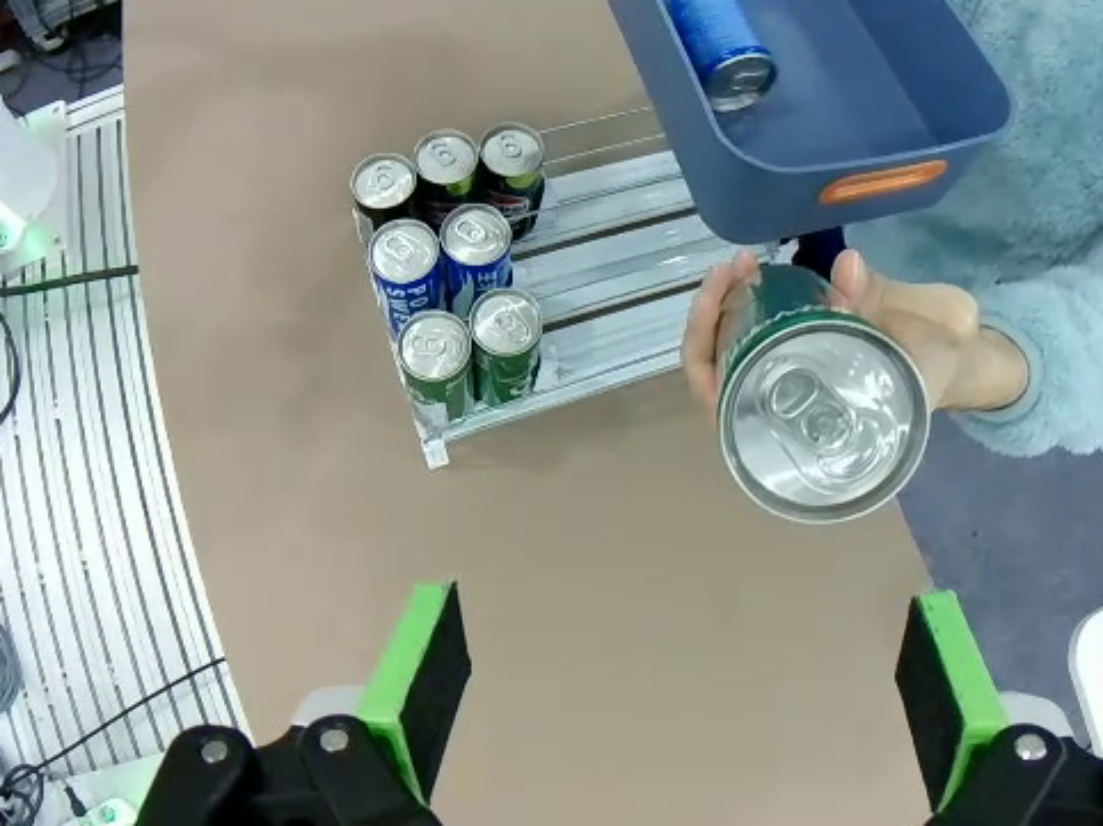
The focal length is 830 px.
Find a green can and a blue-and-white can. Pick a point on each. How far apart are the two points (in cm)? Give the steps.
Green can: pixel (504, 321), depth ~ 56.6 cm
Blue-and-white can: pixel (474, 232), depth ~ 58.2 cm
Difference in the image plane ~ 7.2 cm
Depth difference = 58.2 - 56.6 = 1.6 cm
Straight-line distance = sqrt(difference in the image plane**2 + depth difference**2) = sqrt(7.2**2 + 1.6**2) = 7.4 cm
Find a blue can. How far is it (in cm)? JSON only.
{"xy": [733, 65], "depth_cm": 47.8}
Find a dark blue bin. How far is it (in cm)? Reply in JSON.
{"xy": [886, 94], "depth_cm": 55.4}
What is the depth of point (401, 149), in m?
0.752
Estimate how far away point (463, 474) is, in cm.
66.4
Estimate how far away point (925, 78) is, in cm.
53.4
